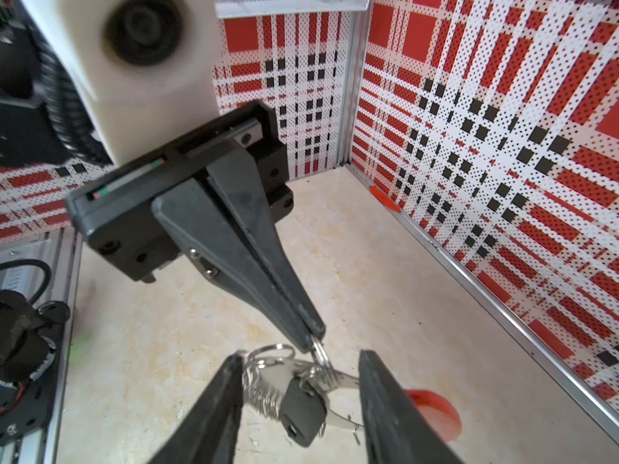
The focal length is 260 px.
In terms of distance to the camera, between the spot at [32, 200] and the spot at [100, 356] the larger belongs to the spot at [32, 200].
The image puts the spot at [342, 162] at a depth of 34.4 inches.
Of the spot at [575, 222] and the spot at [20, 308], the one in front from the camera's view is the spot at [20, 308].
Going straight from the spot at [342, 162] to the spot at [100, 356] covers 30.1 inches.
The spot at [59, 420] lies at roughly 14.4 inches from the camera.
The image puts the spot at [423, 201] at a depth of 26.2 inches.
